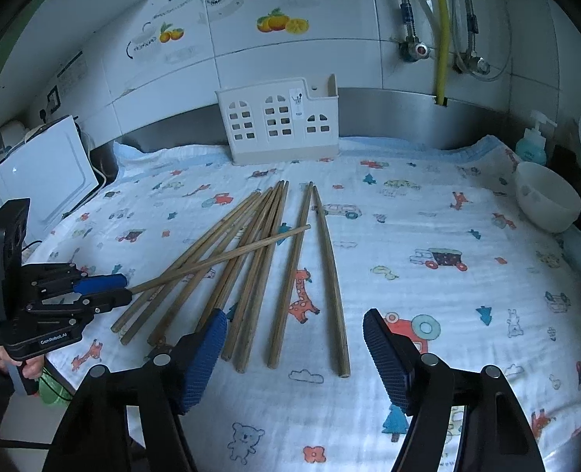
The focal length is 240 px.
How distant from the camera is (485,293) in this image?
0.493 feet

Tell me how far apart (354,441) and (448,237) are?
206mm

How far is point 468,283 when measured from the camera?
16.3 cm

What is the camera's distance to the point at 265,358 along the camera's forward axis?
0.15 metres

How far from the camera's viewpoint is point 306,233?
241 millimetres

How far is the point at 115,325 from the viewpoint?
17.3cm

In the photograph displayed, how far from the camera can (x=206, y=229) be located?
0.882 feet

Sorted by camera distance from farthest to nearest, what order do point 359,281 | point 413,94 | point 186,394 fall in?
point 413,94 → point 359,281 → point 186,394

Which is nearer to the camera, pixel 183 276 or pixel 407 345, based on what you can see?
pixel 407 345

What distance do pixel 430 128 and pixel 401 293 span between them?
1.311 ft

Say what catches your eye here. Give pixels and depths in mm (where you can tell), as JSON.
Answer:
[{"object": "wall tiles", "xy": [333, 43]}, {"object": "printed cloth", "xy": [430, 297], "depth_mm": 162}, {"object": "utensil holder", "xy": [281, 122], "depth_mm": 352}, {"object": "chopsticks", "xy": [256, 258], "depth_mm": 214}, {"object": "bowl", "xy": [547, 203]}]

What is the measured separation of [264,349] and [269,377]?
0.02m

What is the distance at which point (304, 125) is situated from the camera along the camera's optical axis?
0.35 m

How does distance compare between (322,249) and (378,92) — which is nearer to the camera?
(322,249)

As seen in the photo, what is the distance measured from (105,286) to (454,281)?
31.9 cm

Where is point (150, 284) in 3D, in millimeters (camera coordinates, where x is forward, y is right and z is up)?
(211, -143, -48)

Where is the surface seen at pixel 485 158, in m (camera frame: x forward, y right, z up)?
(0.306, 0.347, 0.146)

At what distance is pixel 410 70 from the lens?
0.34 meters
